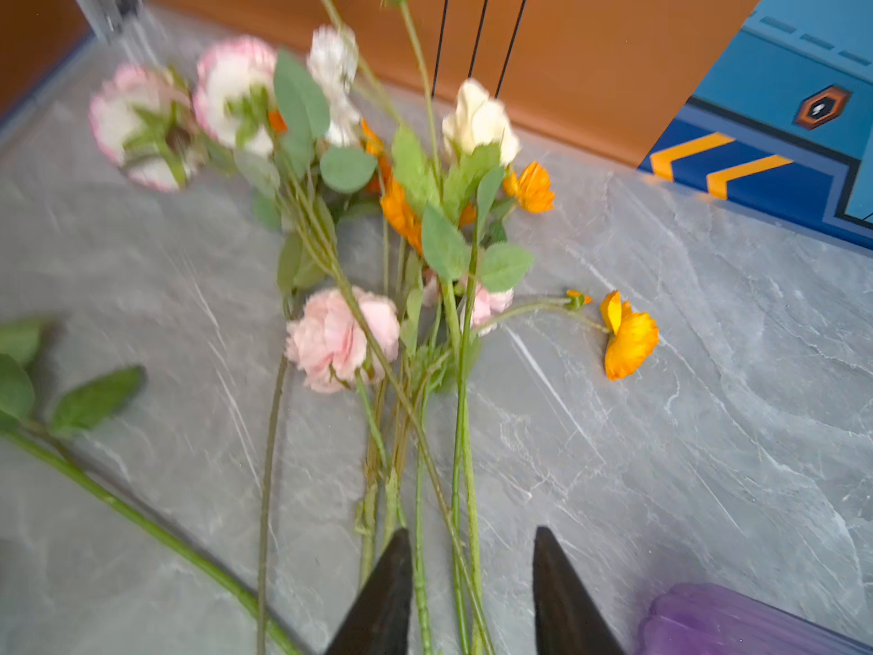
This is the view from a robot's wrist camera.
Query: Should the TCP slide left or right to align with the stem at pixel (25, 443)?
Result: left
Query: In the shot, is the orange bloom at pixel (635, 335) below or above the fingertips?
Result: Above
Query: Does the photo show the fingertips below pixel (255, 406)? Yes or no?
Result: Yes
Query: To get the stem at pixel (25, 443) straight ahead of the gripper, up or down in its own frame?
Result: Down
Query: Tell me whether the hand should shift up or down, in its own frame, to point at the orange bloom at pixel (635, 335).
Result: Down
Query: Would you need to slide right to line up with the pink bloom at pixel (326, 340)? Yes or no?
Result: No
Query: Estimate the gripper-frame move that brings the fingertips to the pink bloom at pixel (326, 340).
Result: Left 8.9cm, down 2.3cm, forward 15.0cm
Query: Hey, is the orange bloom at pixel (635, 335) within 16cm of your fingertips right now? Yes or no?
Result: No
